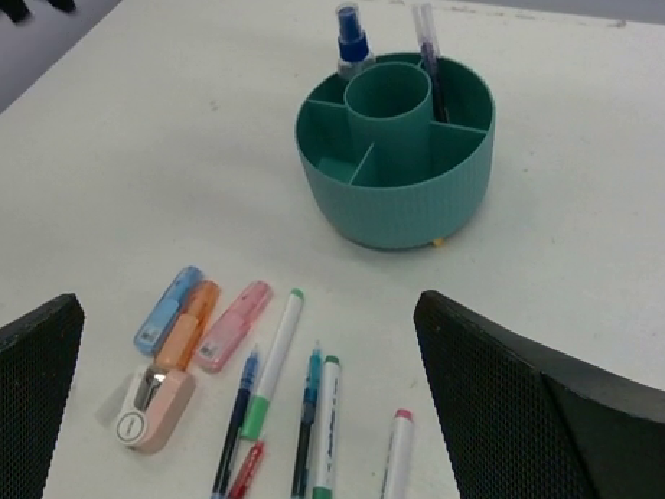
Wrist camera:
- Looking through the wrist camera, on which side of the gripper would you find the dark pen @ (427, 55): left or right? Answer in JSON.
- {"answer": "right"}
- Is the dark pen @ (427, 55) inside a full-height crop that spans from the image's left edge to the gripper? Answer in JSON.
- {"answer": "no"}
